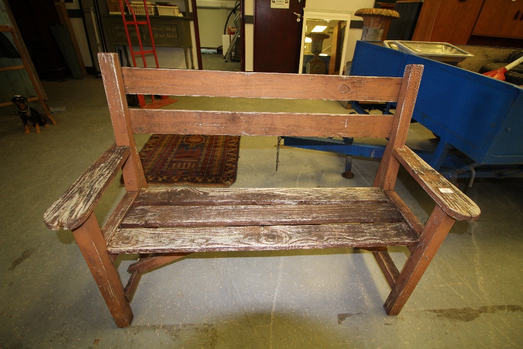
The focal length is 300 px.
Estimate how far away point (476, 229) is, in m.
1.54
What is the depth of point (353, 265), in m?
1.32
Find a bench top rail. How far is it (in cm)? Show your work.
Pixel: (259, 86)
Endpoints: (123, 79), (397, 90)
Span in the image = √((397 − 123)² + (90 − 79)²) = 274 px
Actual span ≈ 92.4 cm
Depth = focal length × actual span ÷ span in the image = 300 × 92.4 ÷ 274 = 101.2 cm
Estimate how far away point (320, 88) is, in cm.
102.5
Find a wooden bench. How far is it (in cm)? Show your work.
Pixel: (254, 207)
Endpoints: (50, 207), (467, 198)
Span in the image = √((467 − 50)² + (207 − 198)²) = 417 px
Actual span ≈ 138.3 cm
Depth = focal length × actual span ÷ span in the image = 300 × 138.3 ÷ 417 = 99.5 cm
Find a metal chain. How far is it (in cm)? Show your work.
Pixel: (278, 152)
Endpoints: (276, 171), (279, 135)
Span in the image = √((279 − 276)² + (171 − 135)²) = 36 px
Actual span ≈ 22.1 cm
Depth = focal length × actual span ÷ span in the image = 300 × 22.1 ÷ 36 = 184.2 cm
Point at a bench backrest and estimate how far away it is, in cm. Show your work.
Pixel: (255, 121)
Endpoints: (109, 105), (412, 110)
Span in the image = √((412 − 109)² + (110 − 105)²) = 303 px
Actual span ≈ 104.0 cm
Depth = focal length × actual span ÷ span in the image = 300 × 104.0 ÷ 303 = 103.0 cm
